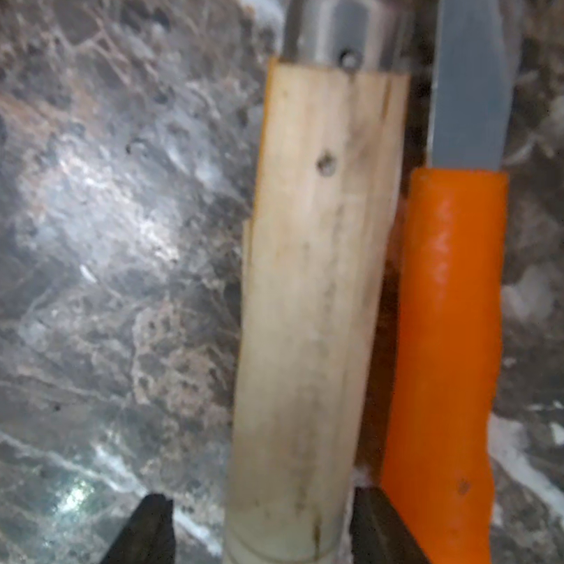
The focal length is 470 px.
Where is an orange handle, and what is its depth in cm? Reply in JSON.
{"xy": [434, 468], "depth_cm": 8.3}
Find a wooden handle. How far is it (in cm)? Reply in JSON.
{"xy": [331, 142], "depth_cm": 6.4}
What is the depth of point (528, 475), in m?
0.104
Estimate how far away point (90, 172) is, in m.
0.087
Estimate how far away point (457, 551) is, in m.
0.086
